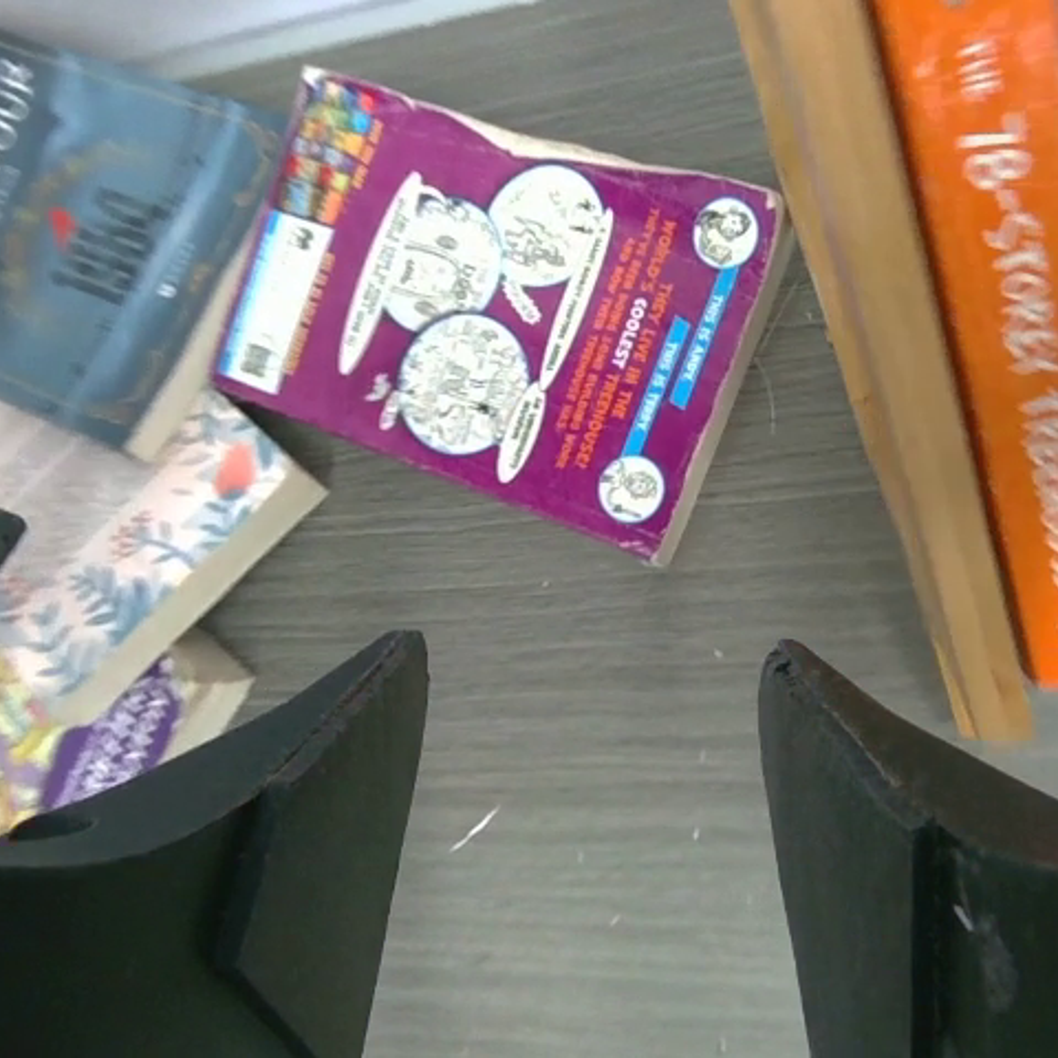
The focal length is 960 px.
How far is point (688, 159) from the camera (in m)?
0.357
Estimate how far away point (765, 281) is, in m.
0.317
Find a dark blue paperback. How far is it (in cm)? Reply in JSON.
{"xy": [23, 247], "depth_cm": 39.0}
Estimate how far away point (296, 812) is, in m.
0.089
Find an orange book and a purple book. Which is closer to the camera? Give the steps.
Orange book: at (970, 54), depth: about 12.7 cm
Purple book: at (510, 292), depth: about 34.0 cm
Comparison: 12.7 < 34.0
Closer: orange book
